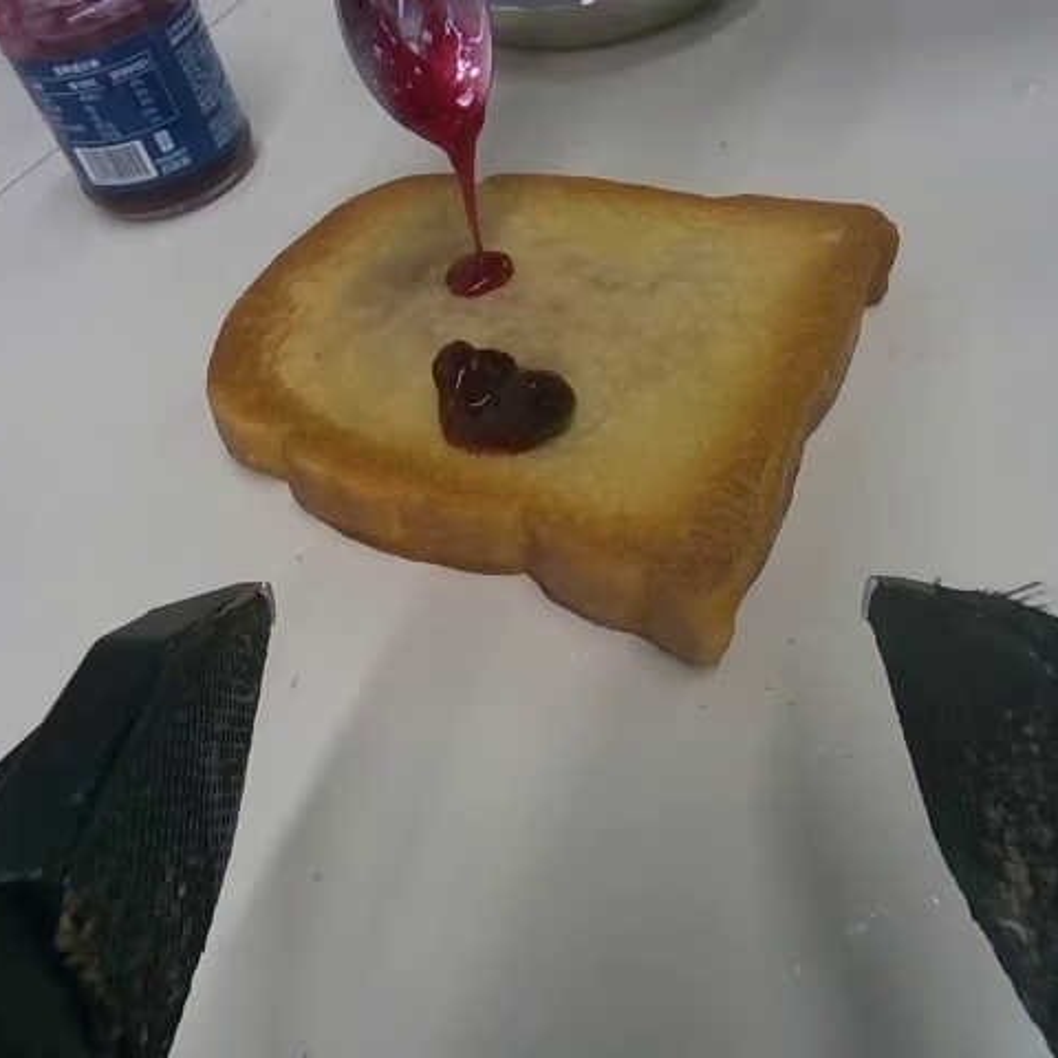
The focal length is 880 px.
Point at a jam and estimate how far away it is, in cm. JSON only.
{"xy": [117, 89], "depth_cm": 24.4}
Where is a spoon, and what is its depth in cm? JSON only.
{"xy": [422, 54], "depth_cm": 16.0}
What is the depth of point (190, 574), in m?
0.189
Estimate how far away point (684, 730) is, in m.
0.149
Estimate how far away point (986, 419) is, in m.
0.178
